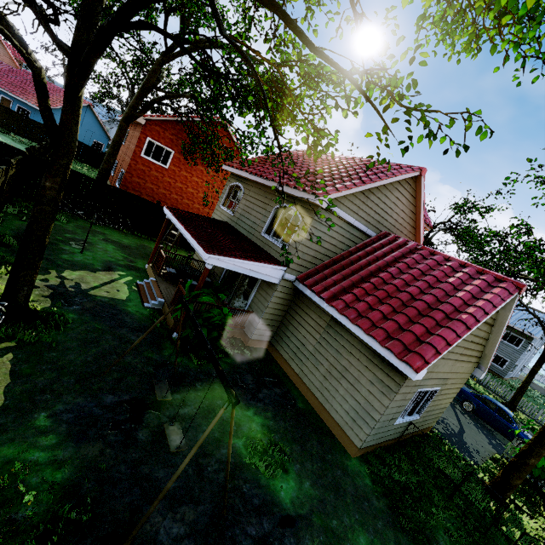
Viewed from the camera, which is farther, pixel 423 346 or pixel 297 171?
pixel 297 171

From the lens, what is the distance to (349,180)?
10.4 metres

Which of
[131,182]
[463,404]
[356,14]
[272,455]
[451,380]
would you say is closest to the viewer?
[272,455]

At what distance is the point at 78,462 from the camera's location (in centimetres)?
451

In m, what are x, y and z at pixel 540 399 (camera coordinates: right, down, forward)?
(31.76, 15.10, 32.31)

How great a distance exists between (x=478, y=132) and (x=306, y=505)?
7.34 metres

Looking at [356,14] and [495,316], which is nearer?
[356,14]

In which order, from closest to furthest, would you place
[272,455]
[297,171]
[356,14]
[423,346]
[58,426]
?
[58,426] → [272,455] → [423,346] → [356,14] → [297,171]

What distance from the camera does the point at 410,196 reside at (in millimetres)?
12141

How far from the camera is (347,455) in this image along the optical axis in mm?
7867

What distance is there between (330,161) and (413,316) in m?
8.90

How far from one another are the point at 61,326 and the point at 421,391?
10.6 meters

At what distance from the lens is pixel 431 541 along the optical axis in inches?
253

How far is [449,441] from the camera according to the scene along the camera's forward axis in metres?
11.6

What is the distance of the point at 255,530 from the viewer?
190 inches

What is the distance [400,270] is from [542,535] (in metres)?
9.46

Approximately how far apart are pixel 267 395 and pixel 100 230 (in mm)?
13026

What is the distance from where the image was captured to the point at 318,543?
5137mm

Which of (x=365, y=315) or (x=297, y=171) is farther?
(x=297, y=171)

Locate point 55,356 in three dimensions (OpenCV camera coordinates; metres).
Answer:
(-4.98, 1.93, 6.27)

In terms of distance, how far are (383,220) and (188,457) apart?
36.7 feet

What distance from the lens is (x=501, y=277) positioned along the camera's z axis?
8.62m

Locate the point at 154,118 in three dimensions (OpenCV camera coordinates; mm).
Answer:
(-8311, -10832, 19203)
